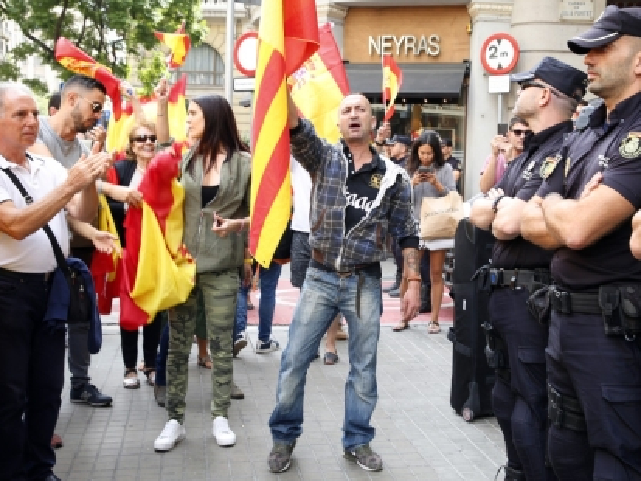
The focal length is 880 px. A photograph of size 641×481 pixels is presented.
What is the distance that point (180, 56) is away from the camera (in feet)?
26.7

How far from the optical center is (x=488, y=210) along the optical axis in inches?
180

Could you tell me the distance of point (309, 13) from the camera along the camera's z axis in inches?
177

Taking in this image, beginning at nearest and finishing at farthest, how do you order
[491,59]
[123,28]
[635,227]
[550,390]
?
[635,227], [550,390], [491,59], [123,28]

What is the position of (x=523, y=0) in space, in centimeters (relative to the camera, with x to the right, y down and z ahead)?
(417, -492, 1786)

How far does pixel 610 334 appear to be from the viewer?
337 cm

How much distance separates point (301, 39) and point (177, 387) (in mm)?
2528

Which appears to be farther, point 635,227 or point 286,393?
point 286,393

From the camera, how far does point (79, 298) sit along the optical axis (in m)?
4.90

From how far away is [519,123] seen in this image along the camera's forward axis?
5873 mm

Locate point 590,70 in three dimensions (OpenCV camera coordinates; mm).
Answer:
(1129, -711, 3624)

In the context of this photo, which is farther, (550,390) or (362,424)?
(362,424)

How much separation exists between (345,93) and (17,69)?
692 inches

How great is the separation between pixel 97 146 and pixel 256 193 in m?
2.03

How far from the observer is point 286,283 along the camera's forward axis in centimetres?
1319

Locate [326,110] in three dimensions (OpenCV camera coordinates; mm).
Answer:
(60, -1230, 8376)

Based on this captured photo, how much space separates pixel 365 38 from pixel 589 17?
4.94 meters

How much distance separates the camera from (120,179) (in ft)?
23.4

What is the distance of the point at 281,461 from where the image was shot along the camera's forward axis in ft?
17.4

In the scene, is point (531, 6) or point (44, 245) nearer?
point (44, 245)

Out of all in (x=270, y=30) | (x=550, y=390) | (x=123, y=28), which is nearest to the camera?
(x=550, y=390)

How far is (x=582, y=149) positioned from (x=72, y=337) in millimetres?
4451

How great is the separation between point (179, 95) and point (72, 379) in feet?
10.4
